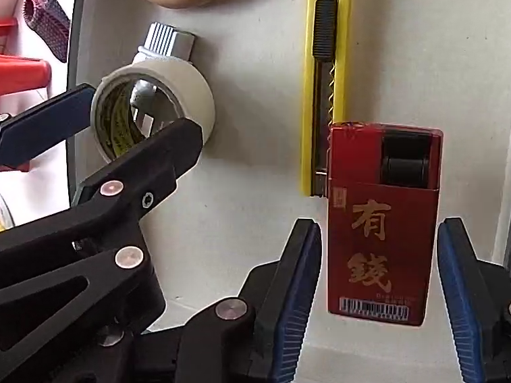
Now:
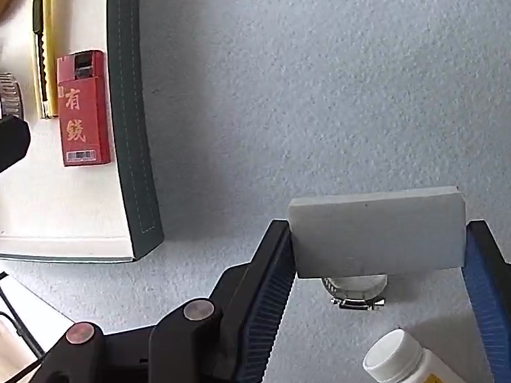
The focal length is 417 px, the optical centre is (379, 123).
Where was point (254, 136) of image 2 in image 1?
out of view
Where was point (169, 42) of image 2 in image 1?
out of view
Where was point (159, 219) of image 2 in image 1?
hidden
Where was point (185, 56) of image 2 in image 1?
out of view
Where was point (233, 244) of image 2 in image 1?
out of view
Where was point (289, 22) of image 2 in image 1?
out of view
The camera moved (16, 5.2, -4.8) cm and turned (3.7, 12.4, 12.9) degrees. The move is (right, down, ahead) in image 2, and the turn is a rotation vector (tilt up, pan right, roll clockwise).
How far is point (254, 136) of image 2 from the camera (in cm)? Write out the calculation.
Match in image 1: out of view, so can't triangulate
Depth ≈ 21.6 cm
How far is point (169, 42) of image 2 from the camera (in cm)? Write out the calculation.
Match in image 1: out of view, so can't triangulate
Depth ≈ 21.4 cm
